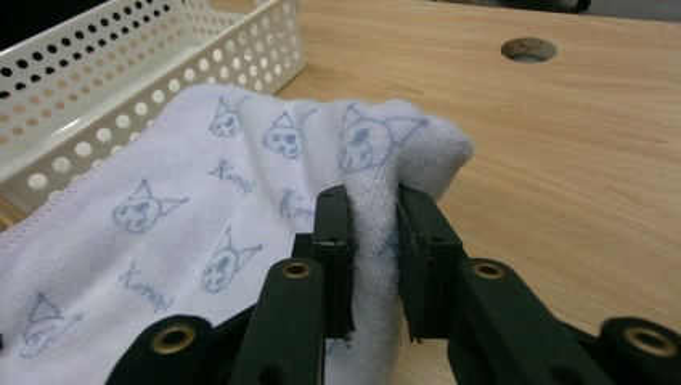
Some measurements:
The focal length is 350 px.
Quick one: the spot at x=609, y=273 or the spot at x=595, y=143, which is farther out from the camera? the spot at x=595, y=143
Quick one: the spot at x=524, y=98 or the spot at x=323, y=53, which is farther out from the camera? the spot at x=323, y=53
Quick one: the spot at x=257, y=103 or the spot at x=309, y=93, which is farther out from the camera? the spot at x=309, y=93
